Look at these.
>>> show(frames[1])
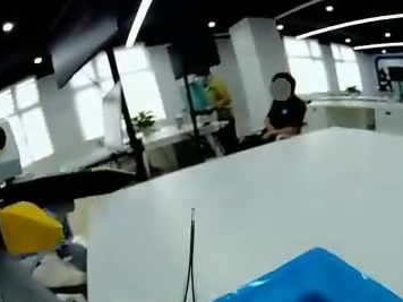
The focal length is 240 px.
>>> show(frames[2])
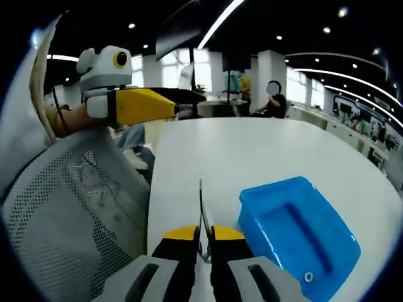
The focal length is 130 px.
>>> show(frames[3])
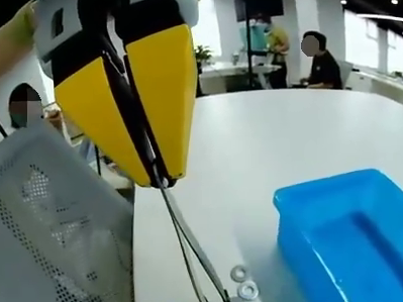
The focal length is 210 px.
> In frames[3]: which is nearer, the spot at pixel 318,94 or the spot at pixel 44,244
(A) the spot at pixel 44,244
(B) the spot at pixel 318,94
(A) the spot at pixel 44,244
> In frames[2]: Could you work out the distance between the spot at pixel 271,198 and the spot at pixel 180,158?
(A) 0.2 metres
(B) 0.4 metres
(A) 0.2 metres
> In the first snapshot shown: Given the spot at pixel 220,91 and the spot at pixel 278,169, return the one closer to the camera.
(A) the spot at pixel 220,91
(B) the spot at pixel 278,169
(B) the spot at pixel 278,169
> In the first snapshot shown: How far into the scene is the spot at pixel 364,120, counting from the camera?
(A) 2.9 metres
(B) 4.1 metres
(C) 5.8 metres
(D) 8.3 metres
(A) 2.9 metres
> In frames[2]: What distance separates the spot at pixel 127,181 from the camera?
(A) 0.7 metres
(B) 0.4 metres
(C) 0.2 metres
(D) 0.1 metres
(C) 0.2 metres
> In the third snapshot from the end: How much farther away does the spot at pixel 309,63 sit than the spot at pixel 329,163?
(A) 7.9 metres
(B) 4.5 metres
(B) 4.5 metres
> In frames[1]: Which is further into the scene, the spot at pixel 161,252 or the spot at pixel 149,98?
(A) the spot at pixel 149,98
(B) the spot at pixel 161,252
(A) the spot at pixel 149,98
